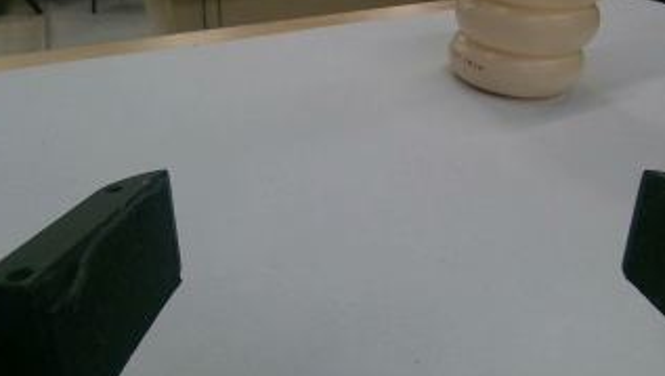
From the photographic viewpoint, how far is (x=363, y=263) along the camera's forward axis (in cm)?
19.2

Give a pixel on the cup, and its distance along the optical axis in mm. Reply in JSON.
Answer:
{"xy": [531, 15], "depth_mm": 292}

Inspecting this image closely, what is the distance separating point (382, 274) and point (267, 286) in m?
0.047

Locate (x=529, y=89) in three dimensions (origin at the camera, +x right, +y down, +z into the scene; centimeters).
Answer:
(14.1, -7.0, 31.6)

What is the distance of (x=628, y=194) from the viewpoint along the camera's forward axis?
0.236 metres

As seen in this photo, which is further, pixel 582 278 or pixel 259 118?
pixel 259 118

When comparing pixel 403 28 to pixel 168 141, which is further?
pixel 403 28

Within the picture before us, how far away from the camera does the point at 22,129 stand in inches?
10.78

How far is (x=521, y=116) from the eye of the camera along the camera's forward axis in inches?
12.06

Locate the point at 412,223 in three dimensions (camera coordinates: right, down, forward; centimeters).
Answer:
(3.8, 1.7, 21.4)

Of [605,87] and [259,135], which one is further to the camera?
[605,87]

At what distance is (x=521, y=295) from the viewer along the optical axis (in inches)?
7.08

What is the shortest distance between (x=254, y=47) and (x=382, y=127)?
0.176 metres

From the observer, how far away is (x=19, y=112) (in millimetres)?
292

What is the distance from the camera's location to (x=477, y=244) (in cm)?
20.3

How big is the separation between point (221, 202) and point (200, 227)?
20 mm

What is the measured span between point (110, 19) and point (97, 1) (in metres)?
0.475

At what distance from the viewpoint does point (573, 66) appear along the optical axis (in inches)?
12.46
